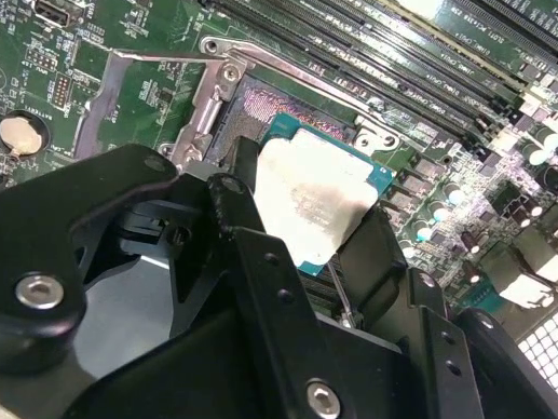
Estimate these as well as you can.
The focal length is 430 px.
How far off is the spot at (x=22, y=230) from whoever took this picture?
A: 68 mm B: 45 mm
A
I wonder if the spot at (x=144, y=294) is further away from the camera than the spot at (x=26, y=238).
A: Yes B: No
A
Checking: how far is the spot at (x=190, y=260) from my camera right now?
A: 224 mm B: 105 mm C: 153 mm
B
